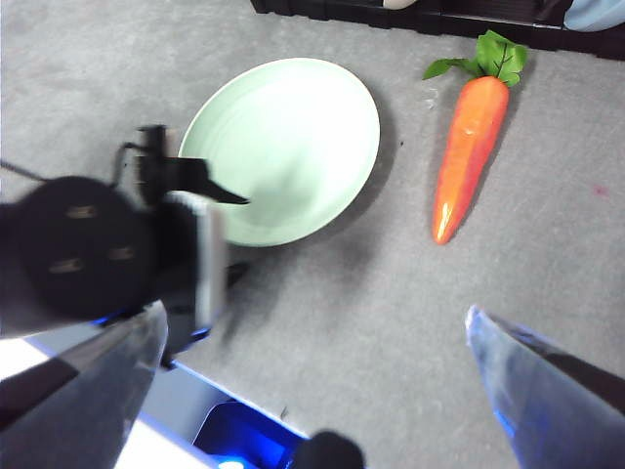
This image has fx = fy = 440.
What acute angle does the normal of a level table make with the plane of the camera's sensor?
roughly 62°
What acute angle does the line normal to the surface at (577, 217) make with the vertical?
roughly 0°
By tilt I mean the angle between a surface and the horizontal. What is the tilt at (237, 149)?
roughly 4°
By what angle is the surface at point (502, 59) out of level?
roughly 25°
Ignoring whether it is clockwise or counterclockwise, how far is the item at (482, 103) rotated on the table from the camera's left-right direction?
roughly 65°
